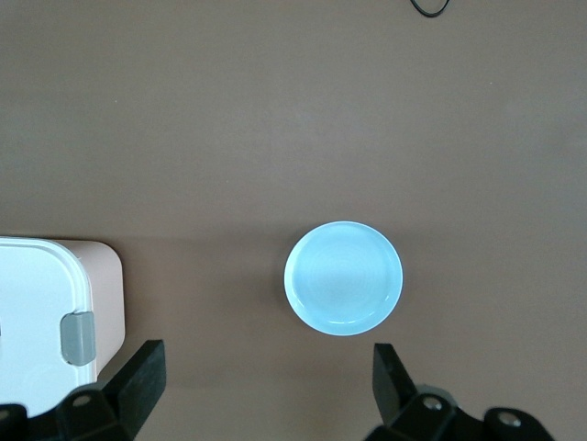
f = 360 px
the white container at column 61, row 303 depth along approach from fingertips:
10 inches
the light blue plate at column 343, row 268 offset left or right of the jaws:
4 inches right
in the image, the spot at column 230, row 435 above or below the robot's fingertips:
below
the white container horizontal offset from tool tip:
11 inches left
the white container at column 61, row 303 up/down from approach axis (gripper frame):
3 inches down
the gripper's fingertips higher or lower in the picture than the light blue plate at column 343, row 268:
lower
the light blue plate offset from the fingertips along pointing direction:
16 inches
